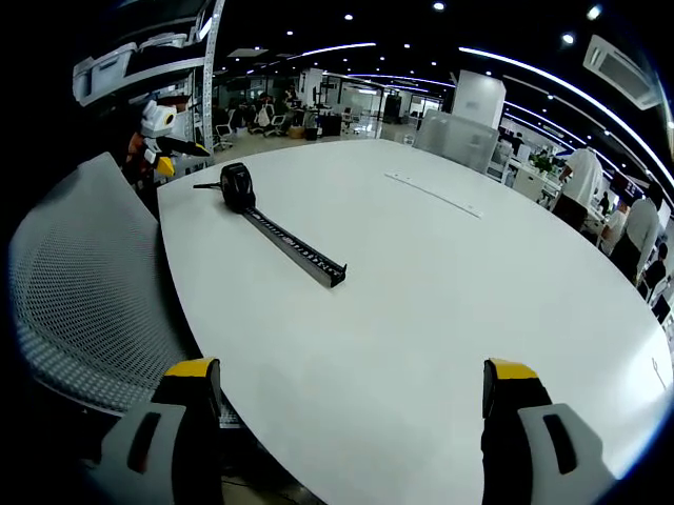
Prompt: Camera distance of the point at [425, 217]?
Response: Around 438 mm

Prompt: distance from camera to the point at [209, 375]?
Response: Around 78 mm

Prompt: Looking at this photo, what's the depth of the point at [248, 306]?
Response: Around 231 mm

Prompt: Give the depth of the point at [445, 338] relative to the camera.
Response: Around 221 mm

Prompt: Looking at this photo, would you say the point at [514, 248] is nearer to the camera than the point at [433, 83]? Write 1 for yes and 0 for no.
Response: 1

